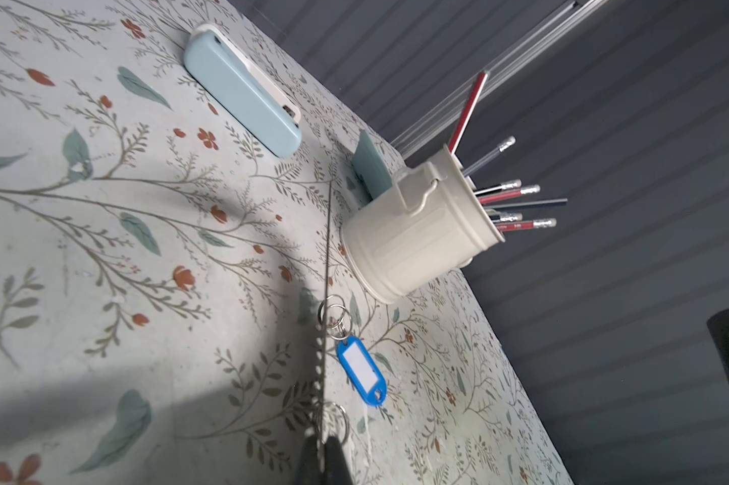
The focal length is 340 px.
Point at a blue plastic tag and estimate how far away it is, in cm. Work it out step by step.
Position in the image: (360, 367)
Opposite edges: (343, 340), (382, 403)
Size in the image = sqrt((382 - 343)**2 + (403 - 340)**2) = 74 px
Actual size ~ 5.1 cm
Depth = focal length * actual size / size in the image = 340 * 5.1 / 74 = 23.4 cm
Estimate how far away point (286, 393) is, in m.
0.18
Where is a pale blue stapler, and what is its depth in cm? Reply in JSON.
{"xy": [219, 65], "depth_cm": 24.6}
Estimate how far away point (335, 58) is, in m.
0.56
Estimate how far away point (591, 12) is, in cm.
64.1
